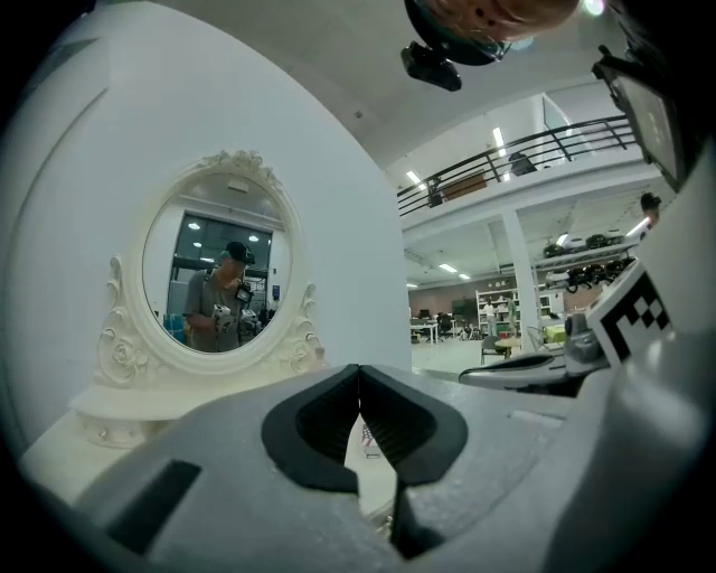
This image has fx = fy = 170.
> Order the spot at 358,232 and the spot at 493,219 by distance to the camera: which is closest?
The spot at 358,232
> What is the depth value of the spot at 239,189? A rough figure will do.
Approx. 46cm
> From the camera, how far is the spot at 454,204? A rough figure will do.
Approx. 255cm
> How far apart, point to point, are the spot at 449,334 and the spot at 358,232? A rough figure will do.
Approx. 616cm
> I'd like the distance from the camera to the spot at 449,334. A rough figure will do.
Approx. 560cm
